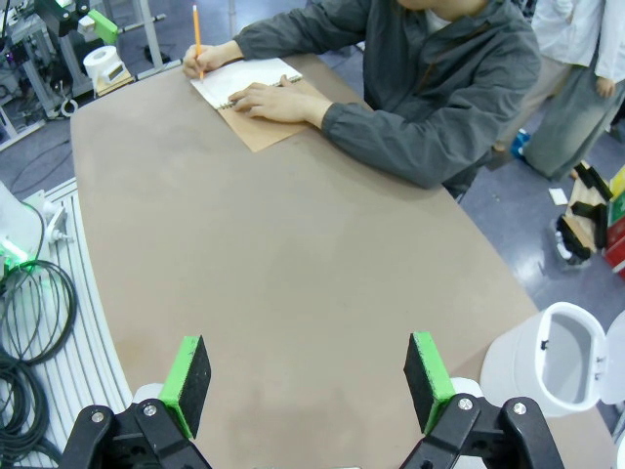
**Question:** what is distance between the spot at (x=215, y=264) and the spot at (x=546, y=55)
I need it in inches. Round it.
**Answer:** around 64 inches

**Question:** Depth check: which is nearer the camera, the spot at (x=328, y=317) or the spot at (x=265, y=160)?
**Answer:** the spot at (x=328, y=317)

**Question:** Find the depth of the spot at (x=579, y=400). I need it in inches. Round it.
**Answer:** around 13 inches

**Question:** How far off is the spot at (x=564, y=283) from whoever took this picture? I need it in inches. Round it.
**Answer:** around 62 inches

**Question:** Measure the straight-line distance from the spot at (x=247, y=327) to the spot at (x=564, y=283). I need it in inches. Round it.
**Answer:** around 72 inches

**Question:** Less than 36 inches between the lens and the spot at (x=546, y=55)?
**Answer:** no

